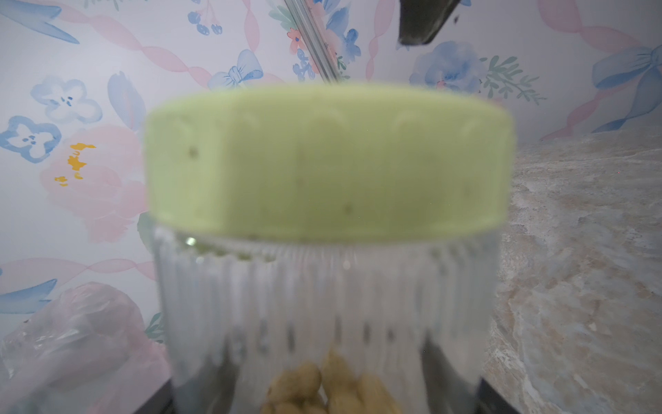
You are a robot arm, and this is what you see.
Measured from the camera, the point at (51, 83) is 0.356 meters away.
Checking the point at (389, 78) against the point at (117, 214), the farther from the camera turns out to be the point at (389, 78).
distance from the point at (109, 279) to the point at (93, 268) is roughly 0.030 meters
